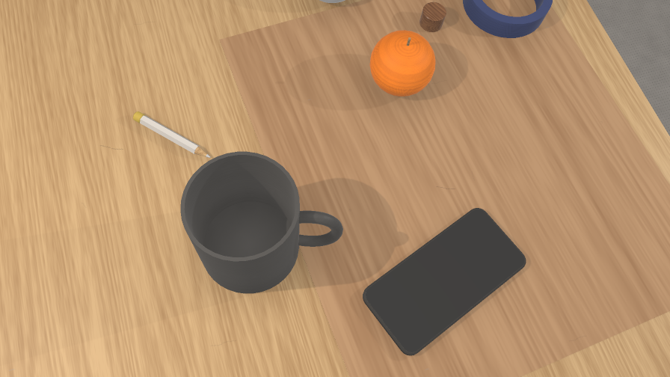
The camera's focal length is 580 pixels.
Tell me if the cylinder at (x=432, y=16) is farther away than the phone at (x=443, y=280).

yes

Quick one: depth of the mug at (x=248, y=221)?

21.4 inches

Can you tell how far the pencil at (x=169, y=134) is from the camera?

22.4 inches

Is distance camera to the spot at (x=354, y=185) smaller than 30 inches?

yes

ok so the spot at (x=484, y=16) and the spot at (x=211, y=199), which one is further away from the camera in this shot

the spot at (x=484, y=16)

I'm wondering how far the spot at (x=211, y=199) is from the spot at (x=354, y=185).

5.5 inches

